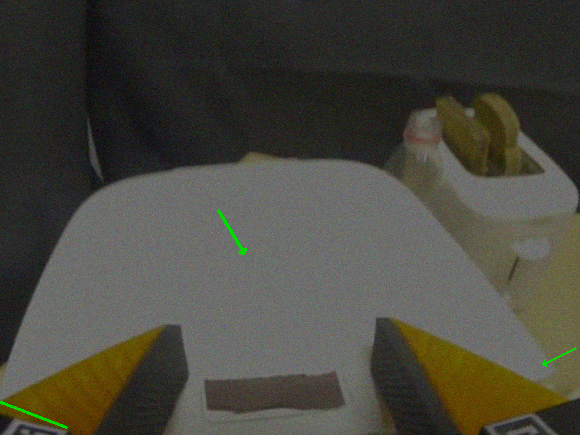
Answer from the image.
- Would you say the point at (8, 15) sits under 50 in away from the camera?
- yes
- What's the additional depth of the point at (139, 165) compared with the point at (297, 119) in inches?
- Looks like 8.3 in.
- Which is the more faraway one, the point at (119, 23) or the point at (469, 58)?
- Looks like the point at (119, 23).
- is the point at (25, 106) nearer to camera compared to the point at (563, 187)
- no
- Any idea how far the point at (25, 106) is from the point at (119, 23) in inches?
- Straight line: 11.0 in.
